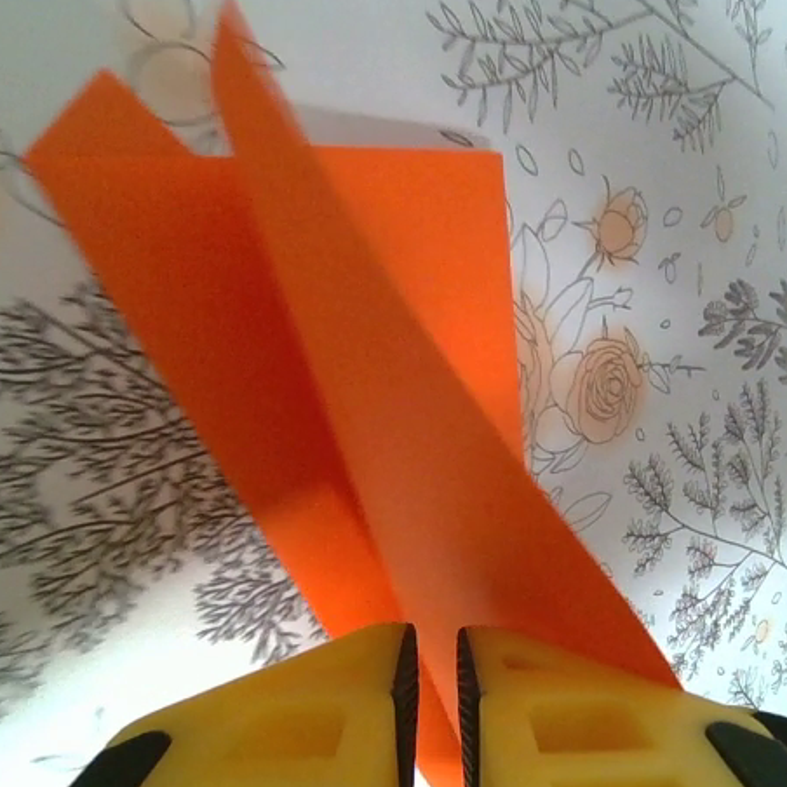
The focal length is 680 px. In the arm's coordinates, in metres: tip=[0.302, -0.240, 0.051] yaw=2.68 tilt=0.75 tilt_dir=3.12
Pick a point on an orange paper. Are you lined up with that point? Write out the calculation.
Orange paper: at (312, 293)
Where the gripper would land if lowered vertically: (316, 581)
Gap right in the image ≈ -0.003 m
Gap up in the image ≈ 0.050 m
Image right, in the arm's axes = (cos(yaw), sin(yaw)) = (cos(2.68), sin(2.68)) = (-0.895, 0.445)
Image up, in the arm's axes = (-sin(yaw), cos(yaw)) = (-0.445, -0.895)
Move = gap right × image right + gap up × image up = -0.003 × (-0.895, 0.445) + 0.050 × (-0.445, -0.895) = (-0.020, -0.046) m
Goal = tip + move = (0.302, -0.240) + (-0.020, -0.046) = (0.282, -0.286) m
Length of the move = √((-0.020)² + (-0.046)²) = 0.050 m
Lined up (within 0.02 m)? 0.050 ≥ 0.02, so no
